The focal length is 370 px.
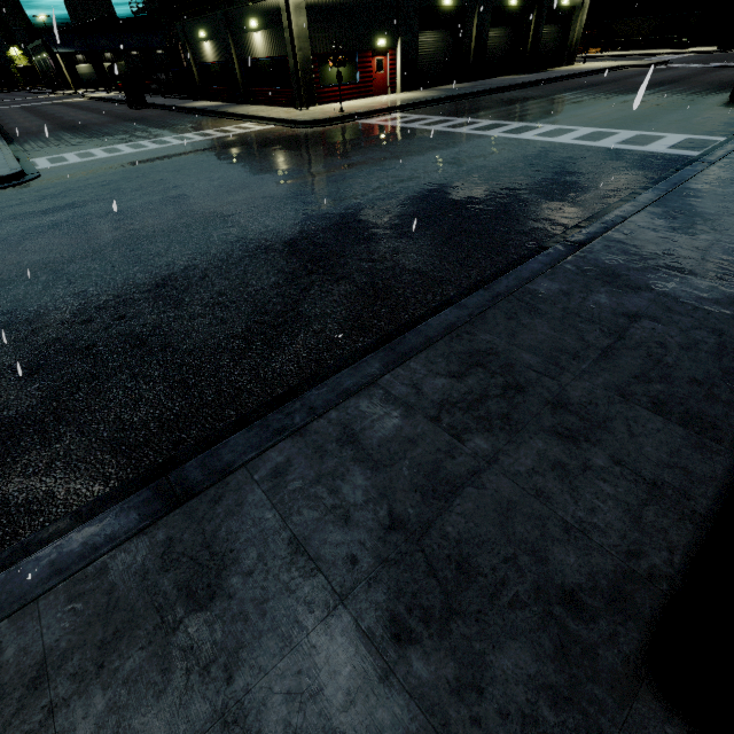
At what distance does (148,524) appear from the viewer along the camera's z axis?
253 centimetres

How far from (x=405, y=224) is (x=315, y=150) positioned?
836 centimetres

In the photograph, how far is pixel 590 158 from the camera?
33.6 ft

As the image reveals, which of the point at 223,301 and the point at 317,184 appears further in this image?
the point at 317,184

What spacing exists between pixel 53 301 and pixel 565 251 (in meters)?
7.80

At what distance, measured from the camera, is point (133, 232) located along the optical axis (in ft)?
26.0

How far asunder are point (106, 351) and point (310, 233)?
13.7ft

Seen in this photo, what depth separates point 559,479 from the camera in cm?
261

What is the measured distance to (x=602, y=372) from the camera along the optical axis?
11.2ft

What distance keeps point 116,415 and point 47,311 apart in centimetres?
312

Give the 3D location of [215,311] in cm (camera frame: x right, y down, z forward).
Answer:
(-215, -79, 519)

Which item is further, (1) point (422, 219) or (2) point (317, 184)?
(2) point (317, 184)

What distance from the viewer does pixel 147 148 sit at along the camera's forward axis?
631 inches

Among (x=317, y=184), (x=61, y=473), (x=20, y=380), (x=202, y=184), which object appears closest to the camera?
(x=61, y=473)

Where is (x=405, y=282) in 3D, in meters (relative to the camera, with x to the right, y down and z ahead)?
(0.57, -1.26, 5.49)

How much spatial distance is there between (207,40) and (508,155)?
94.8 ft

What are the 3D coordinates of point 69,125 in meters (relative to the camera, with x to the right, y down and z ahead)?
(-20.34, -16.50, 25.08)

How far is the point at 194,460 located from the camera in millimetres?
2902

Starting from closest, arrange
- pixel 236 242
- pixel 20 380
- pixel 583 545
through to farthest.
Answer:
pixel 583 545 → pixel 20 380 → pixel 236 242

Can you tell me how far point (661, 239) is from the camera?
5484 millimetres

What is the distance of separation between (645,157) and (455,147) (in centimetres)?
546

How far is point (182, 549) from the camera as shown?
2396 mm

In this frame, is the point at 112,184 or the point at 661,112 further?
the point at 661,112
